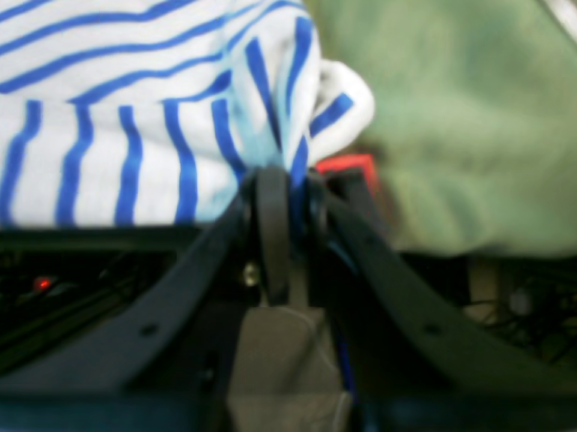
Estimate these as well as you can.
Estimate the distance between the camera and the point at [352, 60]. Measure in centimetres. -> 16.3 centimeters
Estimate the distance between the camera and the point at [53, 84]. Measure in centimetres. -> 14.8 centimeters
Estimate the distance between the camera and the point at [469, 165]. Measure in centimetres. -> 16.6 centimeters
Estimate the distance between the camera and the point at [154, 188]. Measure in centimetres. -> 13.9 centimeters
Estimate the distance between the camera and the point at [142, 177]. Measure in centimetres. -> 14.0 centimeters
